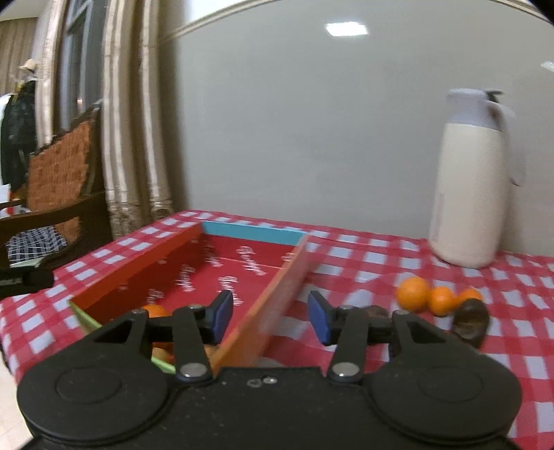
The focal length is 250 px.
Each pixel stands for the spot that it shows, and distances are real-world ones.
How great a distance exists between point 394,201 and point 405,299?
10.86 inches

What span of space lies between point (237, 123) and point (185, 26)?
371 mm

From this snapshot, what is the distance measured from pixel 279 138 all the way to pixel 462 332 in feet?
1.61

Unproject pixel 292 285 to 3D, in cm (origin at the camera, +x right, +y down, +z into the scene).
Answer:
(2.2, 5.1, 26.5)

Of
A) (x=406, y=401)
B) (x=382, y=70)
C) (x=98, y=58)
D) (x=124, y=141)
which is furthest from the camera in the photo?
(x=98, y=58)

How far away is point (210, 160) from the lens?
0.64 meters

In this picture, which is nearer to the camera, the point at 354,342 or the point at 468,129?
the point at 354,342

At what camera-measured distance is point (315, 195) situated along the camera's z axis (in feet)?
1.76

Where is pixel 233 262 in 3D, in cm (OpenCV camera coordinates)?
(-5.3, 3.9, 37.0)

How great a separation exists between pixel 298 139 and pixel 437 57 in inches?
13.53

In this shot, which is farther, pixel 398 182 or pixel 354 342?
pixel 398 182

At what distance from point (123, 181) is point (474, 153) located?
0.76 metres

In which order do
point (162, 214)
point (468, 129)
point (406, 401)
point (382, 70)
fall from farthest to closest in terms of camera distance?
point (162, 214)
point (382, 70)
point (468, 129)
point (406, 401)

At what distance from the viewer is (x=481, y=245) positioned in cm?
28.2

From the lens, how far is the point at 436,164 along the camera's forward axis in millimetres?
392

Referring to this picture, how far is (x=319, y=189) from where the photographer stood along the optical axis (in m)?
0.53

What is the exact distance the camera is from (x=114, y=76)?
1.675 feet

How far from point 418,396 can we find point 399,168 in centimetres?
47.2

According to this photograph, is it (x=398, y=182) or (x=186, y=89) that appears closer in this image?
(x=398, y=182)

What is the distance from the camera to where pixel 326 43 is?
40.6 centimetres

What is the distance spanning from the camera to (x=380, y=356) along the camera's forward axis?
0.632ft

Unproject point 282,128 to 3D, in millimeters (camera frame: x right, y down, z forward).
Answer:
(26, -230, 521)

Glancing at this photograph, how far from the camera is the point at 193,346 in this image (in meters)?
0.07
